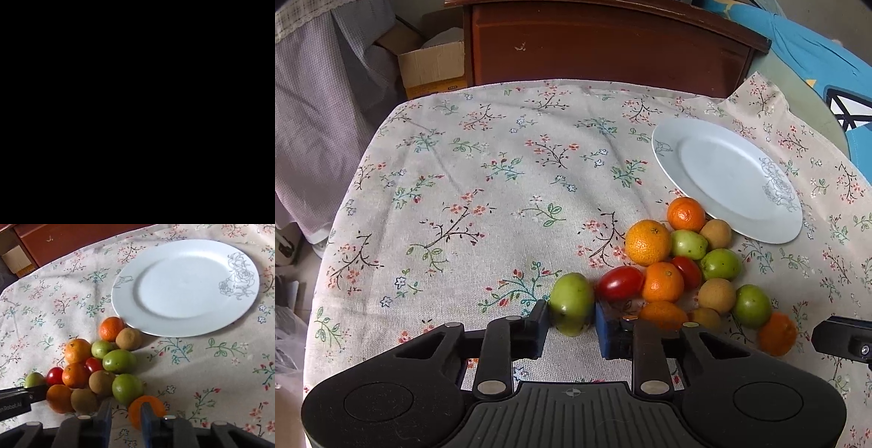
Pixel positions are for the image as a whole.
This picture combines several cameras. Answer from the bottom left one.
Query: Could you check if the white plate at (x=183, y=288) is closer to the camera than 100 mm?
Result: no
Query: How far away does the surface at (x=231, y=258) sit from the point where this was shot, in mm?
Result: 309 mm or so.
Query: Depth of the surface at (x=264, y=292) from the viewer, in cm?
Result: 26.3 cm.
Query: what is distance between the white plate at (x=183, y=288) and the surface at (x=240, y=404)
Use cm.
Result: Looks like 17.5 cm.
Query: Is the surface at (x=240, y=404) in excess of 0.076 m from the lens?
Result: yes
